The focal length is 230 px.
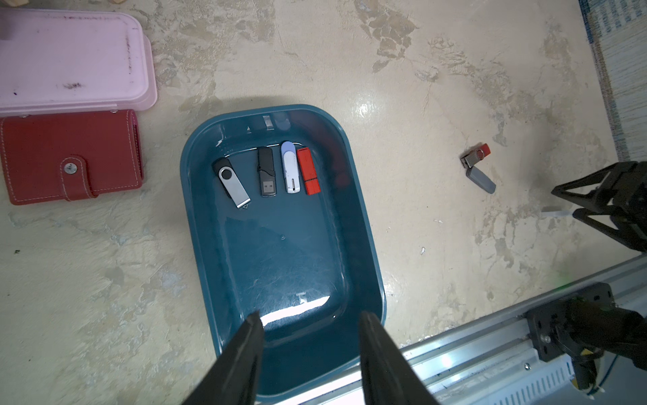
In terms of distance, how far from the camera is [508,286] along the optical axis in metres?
0.359

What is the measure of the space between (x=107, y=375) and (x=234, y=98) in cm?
29.9

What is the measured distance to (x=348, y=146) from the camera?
0.775 feet

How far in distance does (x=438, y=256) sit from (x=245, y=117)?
0.312 meters

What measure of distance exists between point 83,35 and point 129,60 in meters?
0.044

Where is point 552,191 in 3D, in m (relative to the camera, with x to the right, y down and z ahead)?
(0.404, -0.009, 0.382)

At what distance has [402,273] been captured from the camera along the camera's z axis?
31.1 cm

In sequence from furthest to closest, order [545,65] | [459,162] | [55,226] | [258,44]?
[545,65] → [459,162] → [258,44] → [55,226]

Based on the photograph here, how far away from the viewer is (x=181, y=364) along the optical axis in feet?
0.766

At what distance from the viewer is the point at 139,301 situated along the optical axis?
0.230 m

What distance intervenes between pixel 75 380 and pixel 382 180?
0.384 m

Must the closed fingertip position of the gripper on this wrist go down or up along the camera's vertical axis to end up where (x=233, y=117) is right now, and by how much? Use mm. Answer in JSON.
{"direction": "up", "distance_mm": 119}

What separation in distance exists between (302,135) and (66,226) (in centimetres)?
25.5

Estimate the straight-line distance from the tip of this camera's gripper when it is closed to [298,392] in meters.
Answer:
0.154

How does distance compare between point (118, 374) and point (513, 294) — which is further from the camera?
point (513, 294)

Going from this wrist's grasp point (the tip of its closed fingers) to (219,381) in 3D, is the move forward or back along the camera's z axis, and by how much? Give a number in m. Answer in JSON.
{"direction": "back", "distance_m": 0.034}

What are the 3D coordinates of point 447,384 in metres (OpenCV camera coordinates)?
(0.184, 0.241, 0.310)

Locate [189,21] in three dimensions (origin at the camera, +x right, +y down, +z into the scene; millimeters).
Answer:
(-151, -199, 274)

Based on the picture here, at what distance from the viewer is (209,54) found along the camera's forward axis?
0.904 feet

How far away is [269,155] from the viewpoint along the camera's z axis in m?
0.270

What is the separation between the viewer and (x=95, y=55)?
0.219 metres

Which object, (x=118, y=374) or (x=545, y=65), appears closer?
(x=118, y=374)

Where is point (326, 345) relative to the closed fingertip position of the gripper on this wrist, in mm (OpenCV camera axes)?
(13, 100, 150)

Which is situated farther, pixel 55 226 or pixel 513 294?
pixel 513 294

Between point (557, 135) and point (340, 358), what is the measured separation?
0.545m

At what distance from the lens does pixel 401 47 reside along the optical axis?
35.2 cm

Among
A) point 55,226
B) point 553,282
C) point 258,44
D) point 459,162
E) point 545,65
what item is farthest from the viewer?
point 545,65
